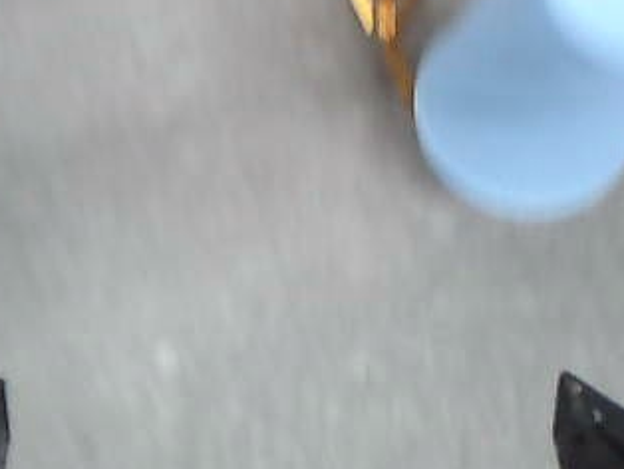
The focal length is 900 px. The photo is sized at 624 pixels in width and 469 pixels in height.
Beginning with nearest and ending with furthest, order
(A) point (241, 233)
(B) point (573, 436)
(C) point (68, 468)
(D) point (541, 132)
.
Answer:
(B) point (573, 436) → (D) point (541, 132) → (C) point (68, 468) → (A) point (241, 233)

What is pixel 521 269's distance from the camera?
0.38 m

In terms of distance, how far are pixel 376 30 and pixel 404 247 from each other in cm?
9.7

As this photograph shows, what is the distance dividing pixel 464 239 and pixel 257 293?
0.09 meters

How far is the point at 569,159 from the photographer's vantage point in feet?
1.00

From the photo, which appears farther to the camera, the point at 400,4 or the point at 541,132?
the point at 400,4

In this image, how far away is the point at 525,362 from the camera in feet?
1.22

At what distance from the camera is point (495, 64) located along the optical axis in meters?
0.29

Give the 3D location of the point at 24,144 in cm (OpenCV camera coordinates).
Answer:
(-12.0, -3.8, 37.2)

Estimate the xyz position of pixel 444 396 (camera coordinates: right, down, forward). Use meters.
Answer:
(0.053, 0.065, 0.367)

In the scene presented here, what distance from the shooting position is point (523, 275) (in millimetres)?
380

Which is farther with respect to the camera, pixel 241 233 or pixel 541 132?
pixel 241 233

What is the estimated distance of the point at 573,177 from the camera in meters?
0.32

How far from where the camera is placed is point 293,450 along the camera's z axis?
0.36 meters

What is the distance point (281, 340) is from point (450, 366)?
0.07m

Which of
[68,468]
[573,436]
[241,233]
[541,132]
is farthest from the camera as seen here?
[241,233]

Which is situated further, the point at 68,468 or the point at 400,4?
the point at 400,4

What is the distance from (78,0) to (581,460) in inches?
12.94

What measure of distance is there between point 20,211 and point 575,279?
231mm

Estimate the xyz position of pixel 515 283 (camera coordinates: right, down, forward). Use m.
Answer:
(0.084, 0.020, 0.379)

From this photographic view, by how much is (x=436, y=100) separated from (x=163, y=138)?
0.387ft

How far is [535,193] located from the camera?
32.9 centimetres

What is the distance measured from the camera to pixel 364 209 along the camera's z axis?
0.38 m
